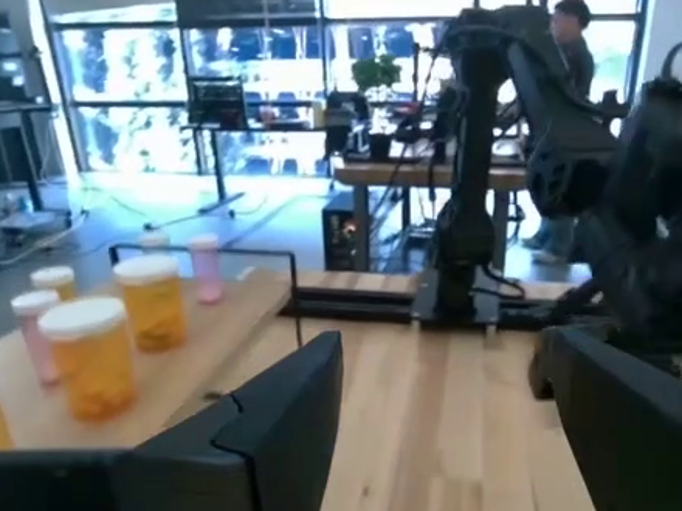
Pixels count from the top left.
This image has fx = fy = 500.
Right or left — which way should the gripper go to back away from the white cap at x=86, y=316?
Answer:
right
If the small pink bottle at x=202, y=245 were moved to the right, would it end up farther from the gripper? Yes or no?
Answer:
no
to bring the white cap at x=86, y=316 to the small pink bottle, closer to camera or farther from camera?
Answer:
farther
